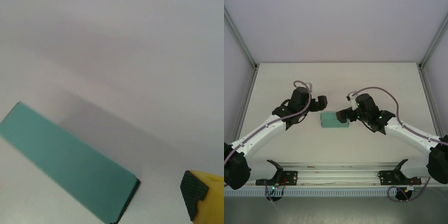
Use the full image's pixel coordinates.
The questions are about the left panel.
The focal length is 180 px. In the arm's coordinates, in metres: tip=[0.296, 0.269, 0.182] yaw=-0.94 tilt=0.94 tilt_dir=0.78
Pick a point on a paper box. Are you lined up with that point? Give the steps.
Paper box: pixel (69, 160)
Spot straight below the gripper: (106, 189)
Offset right in the image ≈ -0.033 m
Offset up in the image ≈ 0.026 m
Image right, in the arm's axes = (cos(yaw), sin(yaw)) = (cos(-0.94), sin(-0.94)) = (0.590, -0.808)
Image up, in the arm's axes = (-sin(yaw), cos(yaw)) = (0.808, 0.590)
Move = offset right × image right + offset up × image up = -0.033 × (0.590, -0.808) + 0.026 × (0.808, 0.590) = (0.002, 0.042) m
Target = tip + move = (0.296, 0.269) + (0.002, 0.042) = (0.298, 0.311) m
Length of the move = √(0.002² + 0.042²) = 0.042 m
Lined up (within 0.02 m)? 0.042 ≥ 0.02, so no
